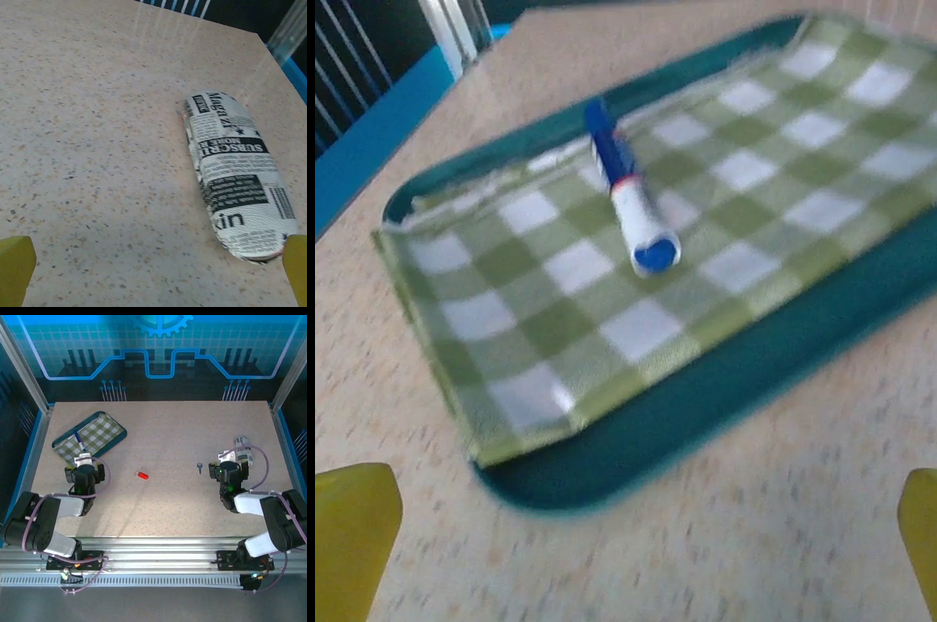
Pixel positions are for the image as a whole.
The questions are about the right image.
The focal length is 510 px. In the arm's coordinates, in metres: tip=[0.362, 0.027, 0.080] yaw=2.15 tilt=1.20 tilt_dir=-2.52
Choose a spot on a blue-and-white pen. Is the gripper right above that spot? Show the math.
Blue-and-white pen: pixel (629, 193)
Where the gripper would land: (676, 588)
Error right in the image ~ -0.012 m
Error up in the image ~ 0.149 m
Image right, in the arm's axes = (cos(yaw), sin(yaw)) = (cos(2.15), sin(2.15)) = (-0.547, 0.837)
Image up, in the arm's axes = (-sin(yaw), cos(yaw)) = (-0.837, -0.547)
Move = error right * image right + error up * image up = -0.012 * (-0.547, 0.837) + 0.149 * (-0.837, -0.547) = (-0.118, -0.092) m
Goal = tip + move = (0.362, 0.027) + (-0.118, -0.092) = (0.244, -0.065) m
Length of the move = sqrt((-0.118)**2 + (-0.092)**2) = 0.150 m
Lined up (within 0.02 m)? 0.150 >= 0.02, so no
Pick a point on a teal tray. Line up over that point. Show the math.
Teal tray: pixel (769, 376)
Where the gripper would land: (676, 588)
Error right in the image ~ 0.037 m
Error up in the image ~ 0.066 m
Image right, in the arm's axes = (cos(yaw), sin(yaw)) = (cos(2.15), sin(2.15)) = (-0.547, 0.837)
Image up, in the arm's axes = (-sin(yaw), cos(yaw)) = (-0.837, -0.547)
Move = error right * image right + error up * image up = 0.037 * (-0.547, 0.837) + 0.066 * (-0.837, -0.547) = (-0.075, -0.005) m
Goal = tip + move = (0.362, 0.027) + (-0.075, -0.005) = (0.287, 0.022) m
Length of the move = sqrt((-0.075)**2 + (-0.005)**2) = 0.075 m
Lined up before moving (within 0.02 m)? 0.075 >= 0.02, so no
